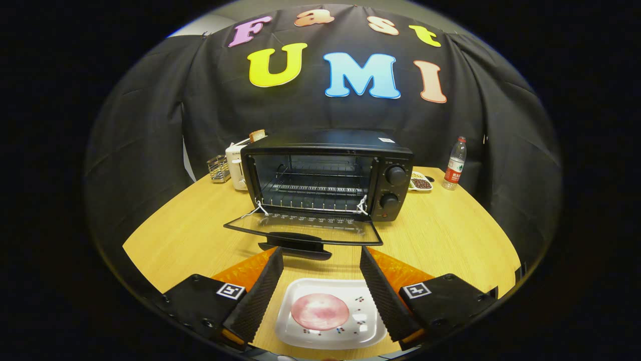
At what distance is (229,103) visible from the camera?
0.63 m

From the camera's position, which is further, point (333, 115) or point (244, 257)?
point (333, 115)

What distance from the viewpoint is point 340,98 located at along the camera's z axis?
62.7 centimetres

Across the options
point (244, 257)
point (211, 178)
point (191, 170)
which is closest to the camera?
point (244, 257)

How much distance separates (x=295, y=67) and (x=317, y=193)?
676mm

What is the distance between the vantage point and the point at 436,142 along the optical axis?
0.68 meters

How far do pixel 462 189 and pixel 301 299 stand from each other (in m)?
0.73

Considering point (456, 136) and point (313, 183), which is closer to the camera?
point (313, 183)

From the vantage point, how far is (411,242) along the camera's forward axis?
11.08 inches

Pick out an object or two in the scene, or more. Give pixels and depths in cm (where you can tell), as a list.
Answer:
- oven (328, 173)
- wire rack (318, 190)
- dark handle (295, 245)
- white toaster (238, 168): 41.5 cm
- small dish (420, 182): 50.6 cm
- white plate (300, 337)

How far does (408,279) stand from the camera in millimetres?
74

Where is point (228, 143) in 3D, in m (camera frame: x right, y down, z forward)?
(-0.526, -0.246, 0.736)

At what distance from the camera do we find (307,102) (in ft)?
2.11

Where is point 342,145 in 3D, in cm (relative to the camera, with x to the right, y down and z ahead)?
(3.1, -7.5, 27.4)

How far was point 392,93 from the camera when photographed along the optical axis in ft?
1.94

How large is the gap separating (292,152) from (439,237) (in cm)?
38.5

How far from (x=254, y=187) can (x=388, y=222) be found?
0.31m

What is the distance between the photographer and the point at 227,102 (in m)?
0.62
